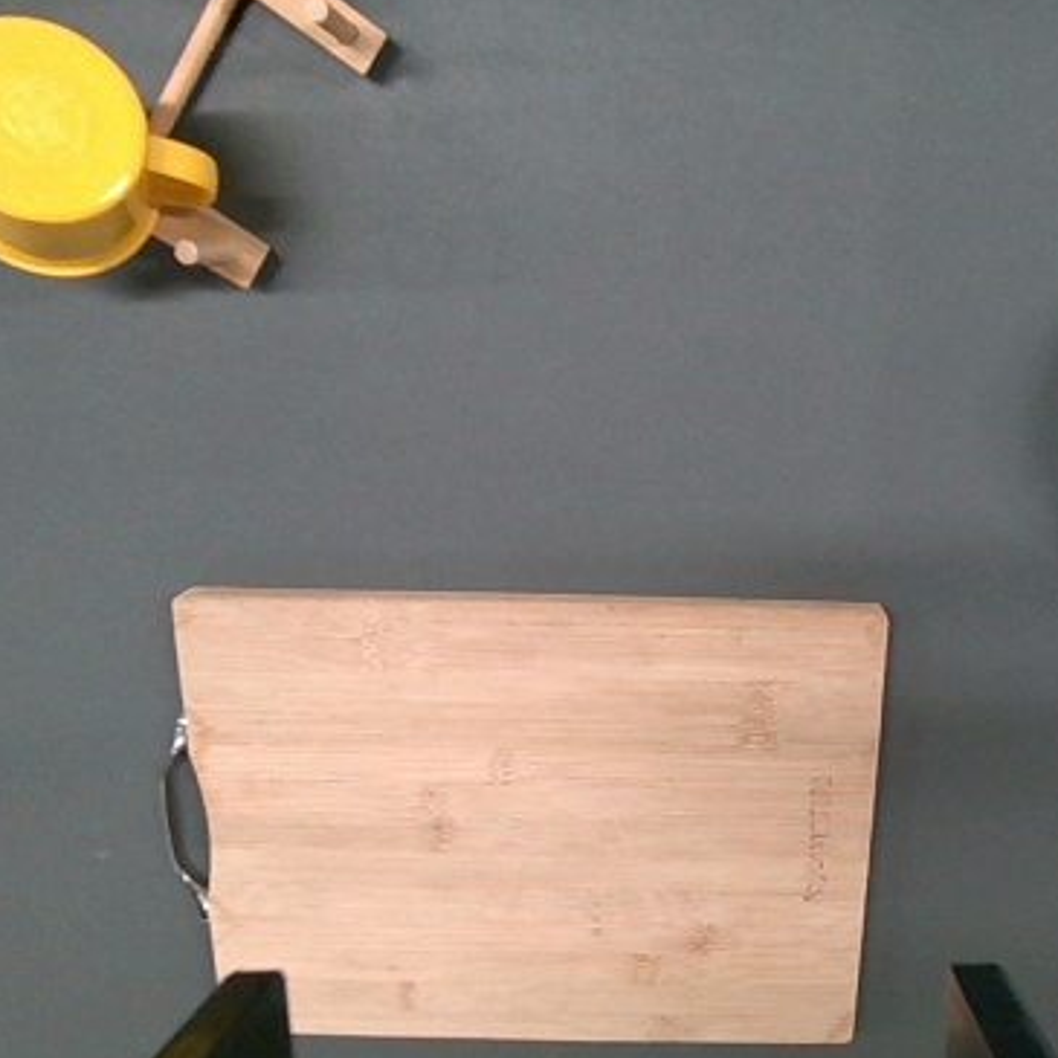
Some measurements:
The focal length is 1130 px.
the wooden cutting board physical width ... 12.8 inches
